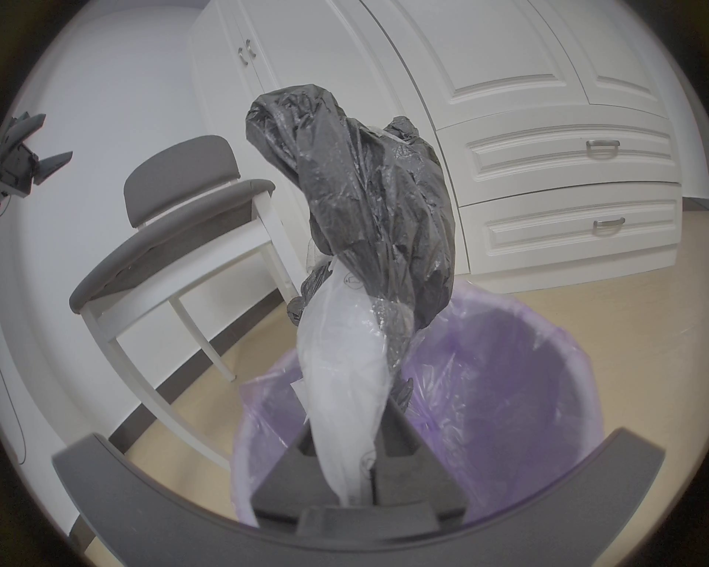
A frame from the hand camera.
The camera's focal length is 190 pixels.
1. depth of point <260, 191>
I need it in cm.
24.0
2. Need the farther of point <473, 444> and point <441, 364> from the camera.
point <441, 364>
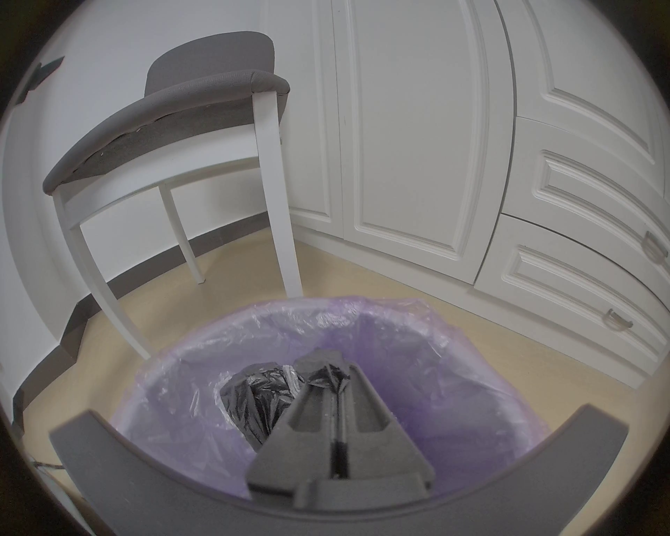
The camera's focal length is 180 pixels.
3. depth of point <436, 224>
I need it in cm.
37.1
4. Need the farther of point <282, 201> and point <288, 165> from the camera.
point <288, 165>
